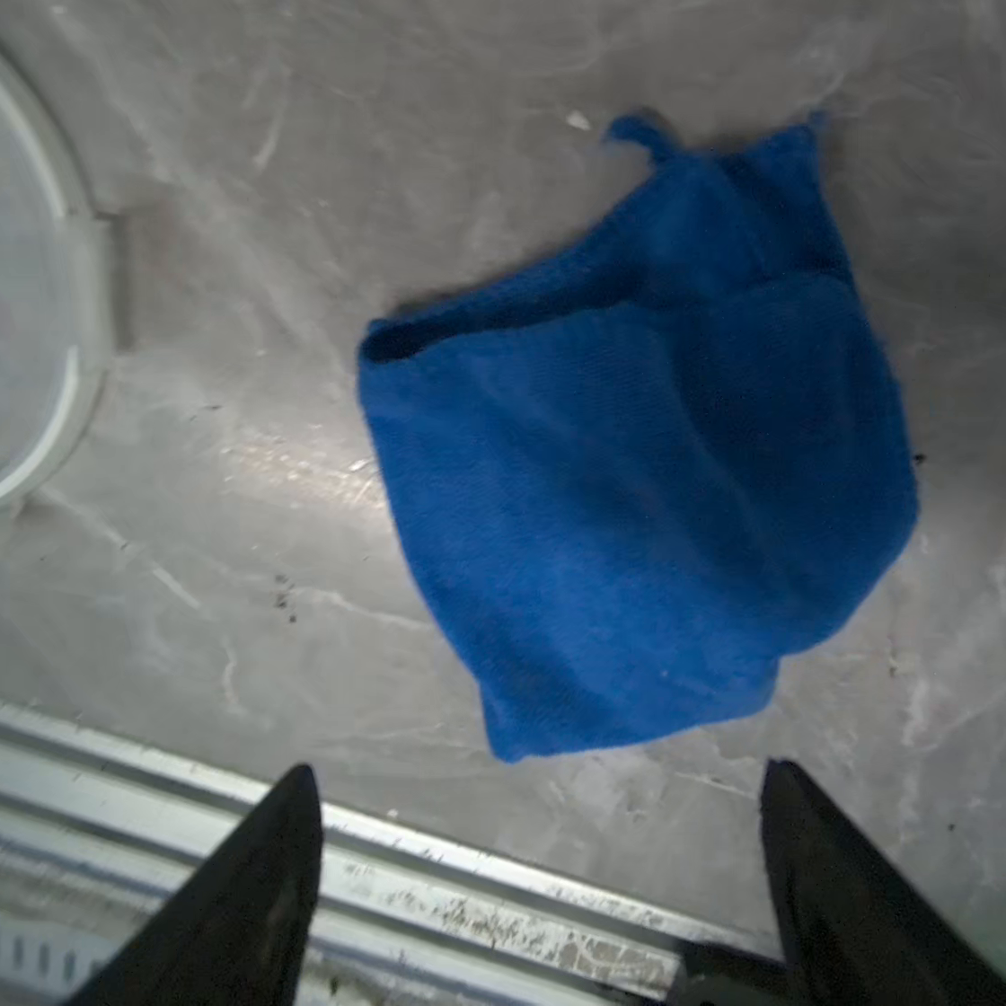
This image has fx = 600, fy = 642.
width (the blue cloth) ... 0.14 m
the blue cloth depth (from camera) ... 0.16 m
